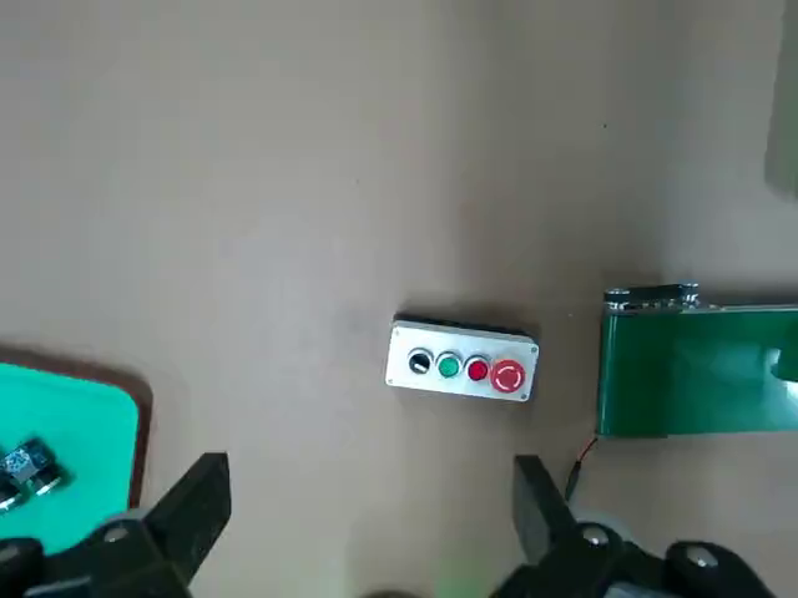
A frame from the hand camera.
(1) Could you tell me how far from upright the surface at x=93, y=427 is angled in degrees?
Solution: 88
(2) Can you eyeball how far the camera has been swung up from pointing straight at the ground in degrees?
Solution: 11
